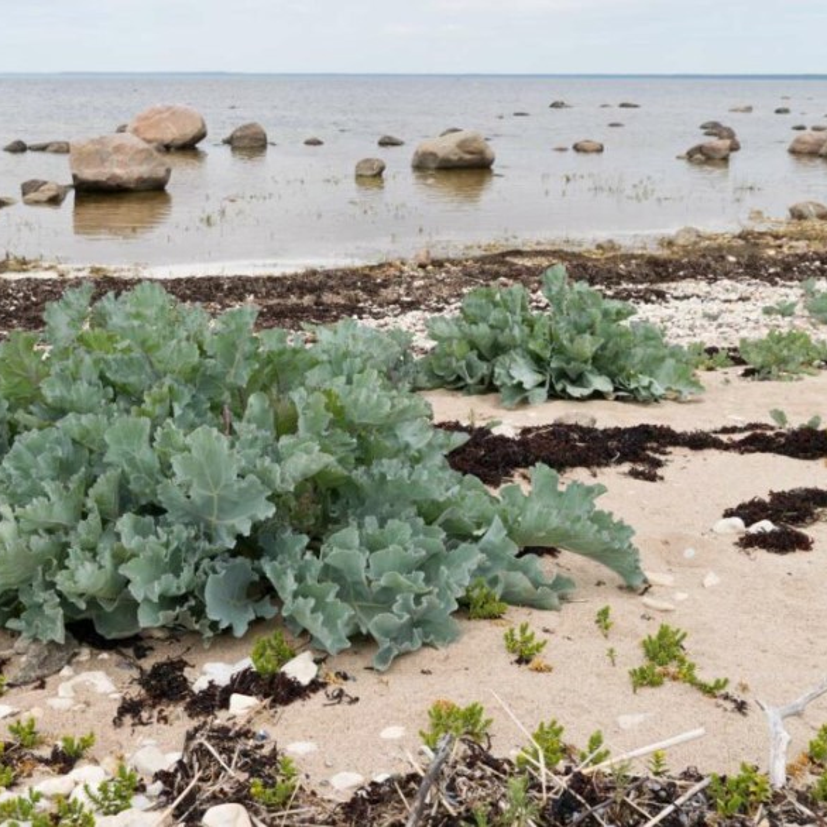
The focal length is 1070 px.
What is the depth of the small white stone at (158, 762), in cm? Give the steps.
Opposite edges: (129, 757), (175, 766)
Actual size ≈ 13.3 cm
Size in the image = √((175 - 129)² + (766 - 757)²) = 47 px
Depth = focal length · actual size / size in the image = 1070 · 13.3 / 47 = 302.8 cm
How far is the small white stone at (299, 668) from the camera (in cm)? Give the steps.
Opposite edges: (285, 676), (314, 656)
Actual size ≈ 11.3 cm
Size in the image = √((314 - 285)² + (676 - 656)²) = 35 px
Depth = focal length · actual size / size in the image = 1070 · 11.3 / 35 = 345.5 cm
